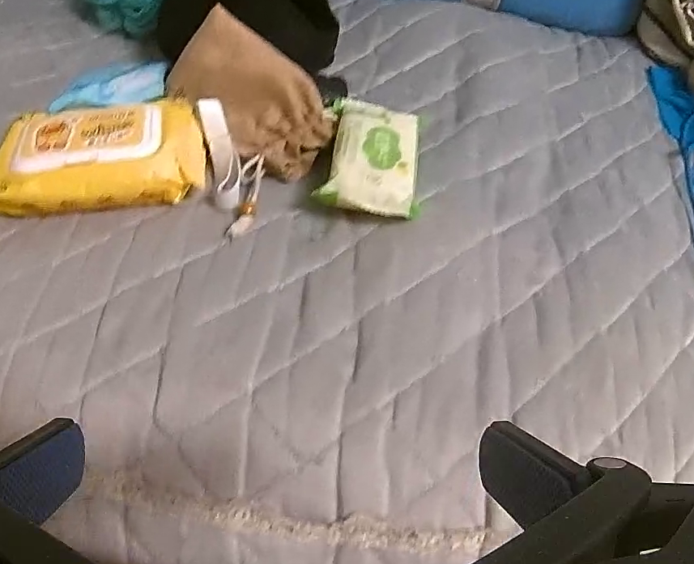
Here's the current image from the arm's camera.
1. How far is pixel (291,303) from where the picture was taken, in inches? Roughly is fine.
13
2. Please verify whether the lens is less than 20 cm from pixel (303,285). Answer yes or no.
no
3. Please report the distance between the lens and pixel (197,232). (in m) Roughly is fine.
0.35
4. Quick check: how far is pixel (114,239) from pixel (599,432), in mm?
294
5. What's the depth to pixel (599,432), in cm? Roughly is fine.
29
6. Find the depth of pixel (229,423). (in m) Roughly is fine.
0.28
